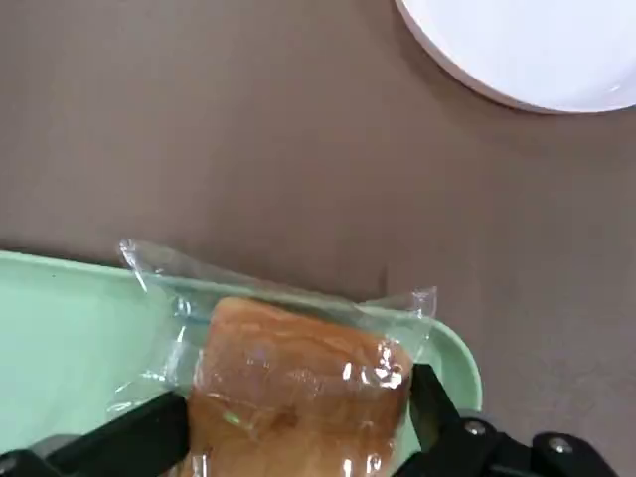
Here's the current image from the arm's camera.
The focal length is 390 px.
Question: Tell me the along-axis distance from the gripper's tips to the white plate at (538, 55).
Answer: 2.1 in

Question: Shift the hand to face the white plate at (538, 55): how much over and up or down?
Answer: 4.6 in right; 5.5 in up

